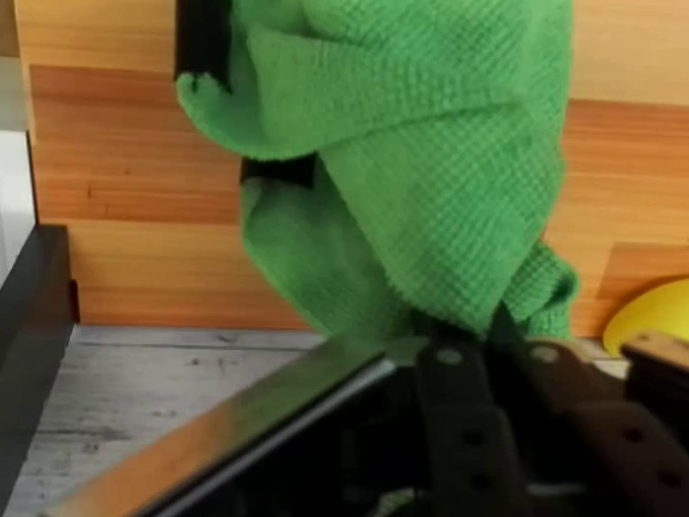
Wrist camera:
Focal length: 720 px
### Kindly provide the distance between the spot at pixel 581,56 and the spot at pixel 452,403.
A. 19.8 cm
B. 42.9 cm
A

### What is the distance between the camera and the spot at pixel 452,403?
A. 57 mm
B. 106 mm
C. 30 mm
B

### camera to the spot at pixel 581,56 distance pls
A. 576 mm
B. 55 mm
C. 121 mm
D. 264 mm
D

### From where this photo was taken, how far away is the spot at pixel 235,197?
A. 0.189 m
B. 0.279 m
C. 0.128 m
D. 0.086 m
B

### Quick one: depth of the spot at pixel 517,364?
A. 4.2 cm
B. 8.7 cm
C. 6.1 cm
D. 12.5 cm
D

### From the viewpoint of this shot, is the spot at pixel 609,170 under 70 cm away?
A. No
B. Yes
B

